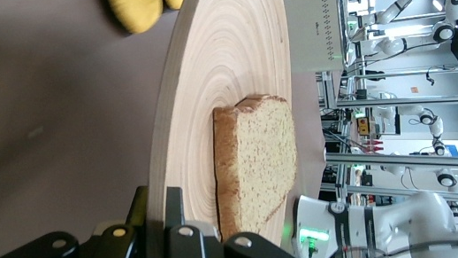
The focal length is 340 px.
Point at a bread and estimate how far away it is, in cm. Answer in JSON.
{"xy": [255, 156], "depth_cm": 26.2}
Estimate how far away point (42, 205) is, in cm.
27.4
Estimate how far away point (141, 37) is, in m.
0.40
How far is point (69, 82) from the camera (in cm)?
30.6
